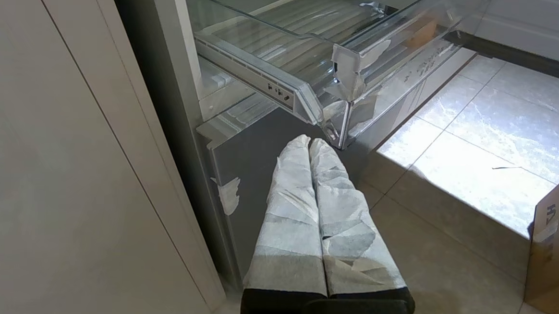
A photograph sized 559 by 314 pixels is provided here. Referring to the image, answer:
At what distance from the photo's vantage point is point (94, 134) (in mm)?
423

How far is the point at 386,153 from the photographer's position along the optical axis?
1482 millimetres

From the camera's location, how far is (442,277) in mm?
1120

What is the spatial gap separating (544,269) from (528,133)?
0.817 metres

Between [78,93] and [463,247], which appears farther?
[463,247]

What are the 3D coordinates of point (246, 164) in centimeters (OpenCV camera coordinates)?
(-6.1, 1.1, 56.6)

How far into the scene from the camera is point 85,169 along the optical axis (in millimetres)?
440

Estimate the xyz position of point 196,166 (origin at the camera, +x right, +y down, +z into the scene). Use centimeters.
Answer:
(-15.1, 1.5, 56.9)

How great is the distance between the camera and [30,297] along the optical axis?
48.5cm

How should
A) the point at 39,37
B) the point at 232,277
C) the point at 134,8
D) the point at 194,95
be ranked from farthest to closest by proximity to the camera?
the point at 232,277 > the point at 194,95 > the point at 134,8 > the point at 39,37

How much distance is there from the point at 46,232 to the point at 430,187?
1335mm

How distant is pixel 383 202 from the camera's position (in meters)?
1.319

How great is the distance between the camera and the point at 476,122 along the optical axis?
5.298ft

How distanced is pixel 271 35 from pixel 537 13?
46.6cm

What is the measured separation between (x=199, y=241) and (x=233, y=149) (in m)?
0.338

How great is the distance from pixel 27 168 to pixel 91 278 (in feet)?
0.874

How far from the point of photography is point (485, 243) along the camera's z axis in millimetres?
1198

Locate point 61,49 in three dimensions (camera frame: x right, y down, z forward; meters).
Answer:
(-0.238, -0.117, 0.346)

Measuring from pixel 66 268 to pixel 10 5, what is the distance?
1.280ft

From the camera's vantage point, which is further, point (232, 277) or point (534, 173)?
point (534, 173)

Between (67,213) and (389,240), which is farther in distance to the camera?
(389,240)

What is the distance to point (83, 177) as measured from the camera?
443 millimetres

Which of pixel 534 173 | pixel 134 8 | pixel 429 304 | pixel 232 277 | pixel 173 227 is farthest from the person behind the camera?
pixel 534 173
